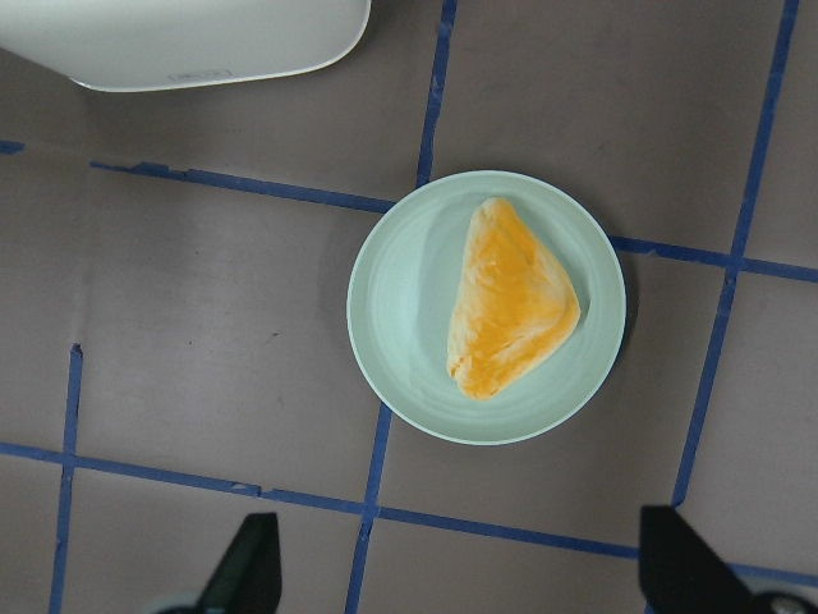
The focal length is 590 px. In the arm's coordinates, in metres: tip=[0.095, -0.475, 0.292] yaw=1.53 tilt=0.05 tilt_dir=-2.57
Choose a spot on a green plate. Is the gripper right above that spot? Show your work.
Green plate: pixel (404, 280)
Spot straight below the gripper: (440, 356)
Error right in the image ≈ -0.026 m
Error up in the image ≈ 0.058 m
Image right, in the arm's axes = (cos(yaw), sin(yaw)) = (cos(1.53), sin(1.53)) = (0.041, 0.999)
Image up, in the arm's axes = (-sin(yaw), cos(yaw)) = (-0.999, 0.041)
Move = error right × image right + error up × image up = -0.026 × (0.041, 0.999) + 0.058 × (-0.999, 0.041) = (-0.059, -0.024) m
Target = tip + move = (0.095, -0.475) + (-0.059, -0.024) = (0.036, -0.499) m
Distance to move = √((-0.059)² + (-0.024)²) = 0.064 m
Lined up (within 0.02 m)? 0.064 ≥ 0.02, so no
